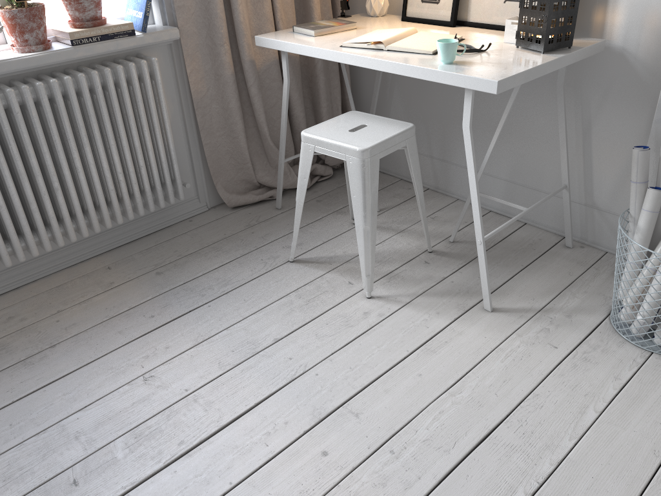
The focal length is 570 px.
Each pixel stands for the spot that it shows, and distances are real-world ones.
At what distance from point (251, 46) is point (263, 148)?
0.47 meters

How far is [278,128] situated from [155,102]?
0.59 meters

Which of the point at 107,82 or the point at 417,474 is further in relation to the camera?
the point at 107,82

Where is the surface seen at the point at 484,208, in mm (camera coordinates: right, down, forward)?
(692, -169, 2573)

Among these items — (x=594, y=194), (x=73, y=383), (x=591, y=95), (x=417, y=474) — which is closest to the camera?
(x=417, y=474)

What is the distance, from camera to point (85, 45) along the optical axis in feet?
6.60

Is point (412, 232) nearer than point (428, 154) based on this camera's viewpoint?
Yes

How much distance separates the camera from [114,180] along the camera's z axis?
7.43 feet

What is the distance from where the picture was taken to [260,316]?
1971mm

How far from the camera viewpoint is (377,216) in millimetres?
2552

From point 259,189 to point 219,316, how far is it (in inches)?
35.8

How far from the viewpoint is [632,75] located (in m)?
1.92

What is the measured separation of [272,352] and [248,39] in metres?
1.31

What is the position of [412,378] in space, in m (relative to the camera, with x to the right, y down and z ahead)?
(0.24, 0.39, 1.68)

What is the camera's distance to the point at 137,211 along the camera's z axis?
7.68 feet

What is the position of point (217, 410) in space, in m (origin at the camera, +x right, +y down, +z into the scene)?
(-0.32, 0.46, 1.61)

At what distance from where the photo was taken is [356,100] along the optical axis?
2925 mm

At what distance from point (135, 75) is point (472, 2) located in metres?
1.29

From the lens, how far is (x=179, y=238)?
97.1 inches

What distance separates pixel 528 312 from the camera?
1.92m

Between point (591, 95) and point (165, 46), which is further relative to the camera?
point (165, 46)

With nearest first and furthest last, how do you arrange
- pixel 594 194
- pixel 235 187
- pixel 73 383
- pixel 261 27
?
1. pixel 73 383
2. pixel 594 194
3. pixel 261 27
4. pixel 235 187

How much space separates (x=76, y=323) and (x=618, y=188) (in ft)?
6.56
